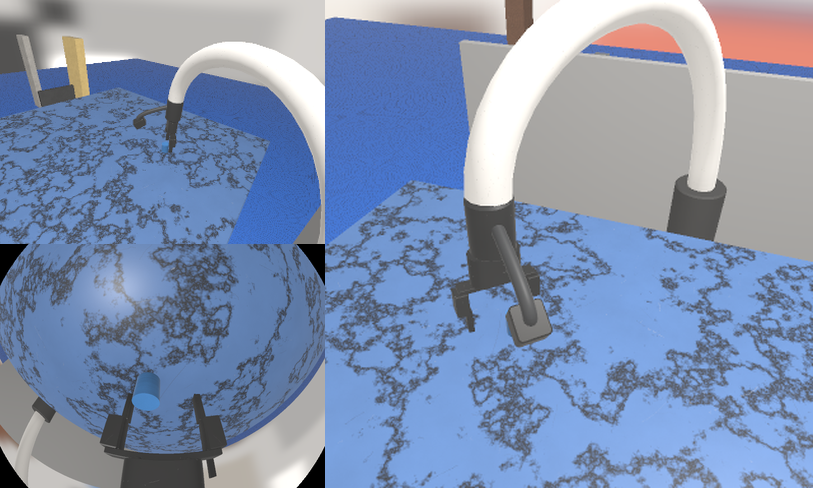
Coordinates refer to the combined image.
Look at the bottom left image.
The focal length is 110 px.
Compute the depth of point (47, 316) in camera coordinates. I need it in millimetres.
approximately 71 millimetres
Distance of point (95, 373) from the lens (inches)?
approximately 4.4 inches
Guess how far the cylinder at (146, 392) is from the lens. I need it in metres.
approximately 0.088 metres
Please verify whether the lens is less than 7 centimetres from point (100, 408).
nope
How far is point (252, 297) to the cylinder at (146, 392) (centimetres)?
approximately 12.8 centimetres
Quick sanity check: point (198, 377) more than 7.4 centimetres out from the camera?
yep
